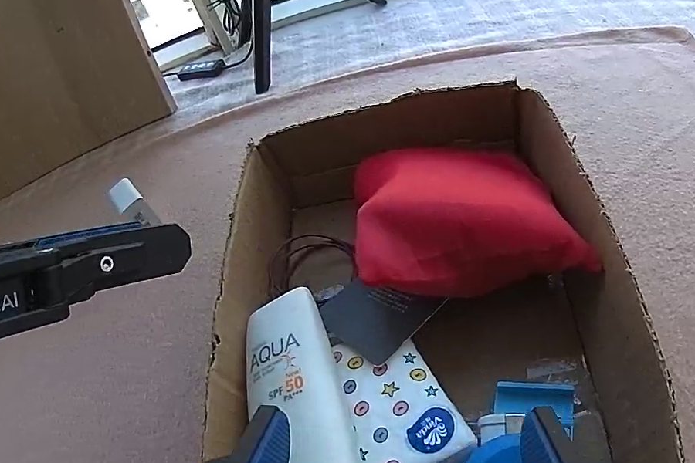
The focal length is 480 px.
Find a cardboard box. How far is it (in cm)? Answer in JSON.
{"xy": [622, 291], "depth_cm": 17.5}
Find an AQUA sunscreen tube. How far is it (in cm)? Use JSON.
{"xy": [309, 437], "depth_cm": 16.6}
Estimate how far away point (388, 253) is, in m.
0.192
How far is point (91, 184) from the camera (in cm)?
41.0
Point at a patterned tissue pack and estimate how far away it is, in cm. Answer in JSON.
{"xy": [394, 410], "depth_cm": 18.8}
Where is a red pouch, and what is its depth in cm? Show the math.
Pixel: (459, 221)
Edge pixels: (355, 225), (565, 219)
Size in pixels = √((565 − 355)² + (225 − 219)²) = 210 px
Actual size ≈ 8.9 cm
Distance from the camera = focal length × actual size / size in pixels = 480 × 8.9 / 210 = 20.3 cm
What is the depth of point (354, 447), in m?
0.167
